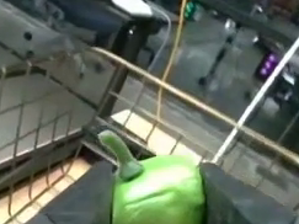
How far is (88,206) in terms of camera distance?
0.262ft

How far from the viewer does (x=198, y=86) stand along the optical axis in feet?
10.85

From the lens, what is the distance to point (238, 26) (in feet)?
10.25

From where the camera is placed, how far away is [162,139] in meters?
0.52

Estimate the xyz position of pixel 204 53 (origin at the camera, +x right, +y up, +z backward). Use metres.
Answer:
(0.433, 0.469, -3.263)

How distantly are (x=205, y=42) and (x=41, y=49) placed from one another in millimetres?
1303

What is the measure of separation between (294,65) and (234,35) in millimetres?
2413

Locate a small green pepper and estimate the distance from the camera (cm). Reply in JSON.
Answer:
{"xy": [159, 220], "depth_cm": 9.7}

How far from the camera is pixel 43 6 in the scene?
106.74 inches

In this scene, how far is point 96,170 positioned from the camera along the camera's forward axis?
0.337 feet

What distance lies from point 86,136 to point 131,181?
12.72 inches

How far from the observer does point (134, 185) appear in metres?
0.10

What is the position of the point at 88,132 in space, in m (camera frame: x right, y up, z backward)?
(-0.067, -0.022, -0.427)

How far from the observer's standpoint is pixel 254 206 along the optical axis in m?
0.08
